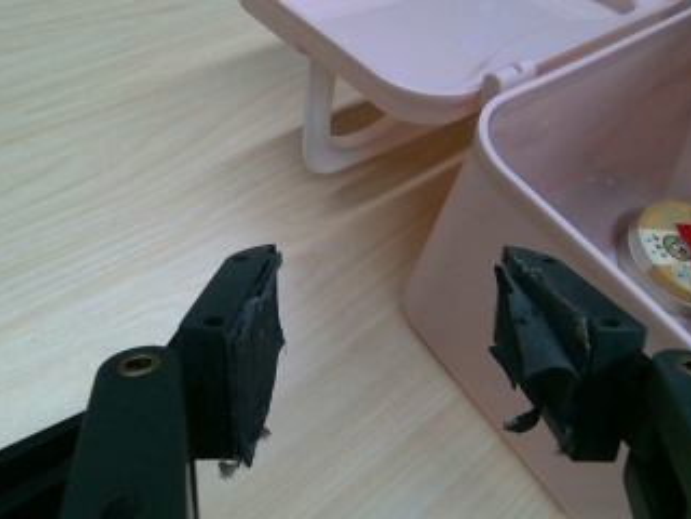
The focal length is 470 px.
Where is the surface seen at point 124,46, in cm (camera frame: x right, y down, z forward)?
(-15.8, -15.2, 33.1)

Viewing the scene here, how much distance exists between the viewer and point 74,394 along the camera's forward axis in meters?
0.208

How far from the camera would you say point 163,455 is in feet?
0.177

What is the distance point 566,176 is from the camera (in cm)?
30.5

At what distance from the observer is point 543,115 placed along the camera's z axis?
0.644 feet

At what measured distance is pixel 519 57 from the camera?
7.98 inches

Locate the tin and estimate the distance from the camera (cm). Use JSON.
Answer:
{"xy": [689, 254], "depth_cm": 26.9}

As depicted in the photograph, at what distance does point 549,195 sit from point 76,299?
0.285 meters

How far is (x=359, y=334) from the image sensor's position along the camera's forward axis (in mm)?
243

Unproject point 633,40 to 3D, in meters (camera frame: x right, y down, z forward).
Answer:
(0.123, -0.094, 0.197)

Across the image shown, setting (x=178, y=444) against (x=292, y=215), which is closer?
(x=178, y=444)

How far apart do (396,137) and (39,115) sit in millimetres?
221

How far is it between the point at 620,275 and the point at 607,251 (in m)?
0.191

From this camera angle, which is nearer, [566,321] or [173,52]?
[566,321]

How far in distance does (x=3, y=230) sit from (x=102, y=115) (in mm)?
94

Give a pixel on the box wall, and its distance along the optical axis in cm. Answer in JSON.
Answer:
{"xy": [495, 217], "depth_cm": 15.7}

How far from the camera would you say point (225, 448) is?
0.245ft

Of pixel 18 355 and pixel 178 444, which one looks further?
pixel 18 355

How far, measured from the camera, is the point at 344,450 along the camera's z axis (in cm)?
21.2
